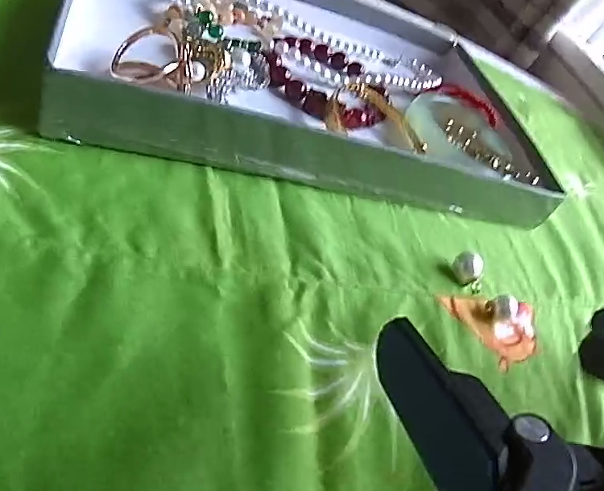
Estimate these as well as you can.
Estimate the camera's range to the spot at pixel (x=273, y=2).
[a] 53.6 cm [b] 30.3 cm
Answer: [b]
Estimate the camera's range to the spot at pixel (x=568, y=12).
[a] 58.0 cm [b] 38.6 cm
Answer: [a]
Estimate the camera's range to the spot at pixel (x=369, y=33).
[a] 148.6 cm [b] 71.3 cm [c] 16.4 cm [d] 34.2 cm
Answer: [d]
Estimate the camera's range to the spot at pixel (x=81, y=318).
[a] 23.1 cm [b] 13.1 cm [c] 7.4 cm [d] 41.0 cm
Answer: [b]
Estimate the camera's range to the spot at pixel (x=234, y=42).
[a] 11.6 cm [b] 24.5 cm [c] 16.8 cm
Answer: [b]
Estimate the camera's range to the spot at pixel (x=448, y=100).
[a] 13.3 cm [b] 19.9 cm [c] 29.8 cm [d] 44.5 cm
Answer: [c]
